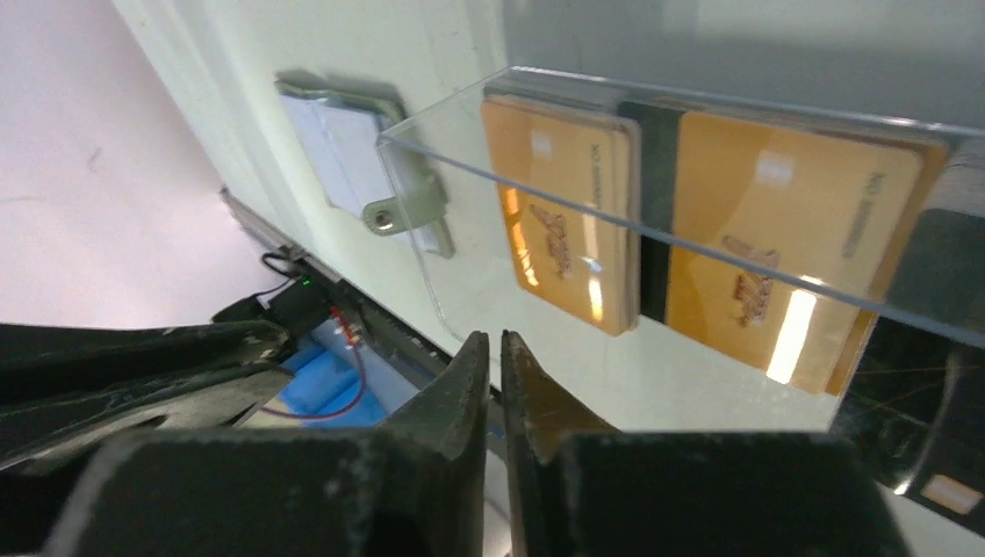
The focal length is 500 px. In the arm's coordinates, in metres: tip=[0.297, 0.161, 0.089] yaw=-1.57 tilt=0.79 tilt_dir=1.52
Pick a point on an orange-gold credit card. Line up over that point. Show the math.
Orange-gold credit card: pixel (559, 147)
Spot straight below the gripper: (602, 249)
Gap right in the picture ≈ -0.023 m
Gap up in the picture ≈ 0.032 m
Picture right, in the arm's axes = (cos(yaw), sin(yaw)) = (cos(-1.57), sin(-1.57)) = (0.001, -1.000)
Picture up, in the arm's axes = (-sin(yaw), cos(yaw)) = (1.000, 0.001)
Move = gap right × picture right + gap up × picture up = -0.023 × (0.001, -1.000) + 0.032 × (1.000, 0.001) = (0.032, 0.023) m
New position = tip + move = (0.297, 0.161) + (0.032, 0.023) = (0.329, 0.184) m
Length of the move = √(0.032² + 0.023²) = 0.039 m
Already lined up (within 0.02 m)? 0.039 ≥ 0.02, so no
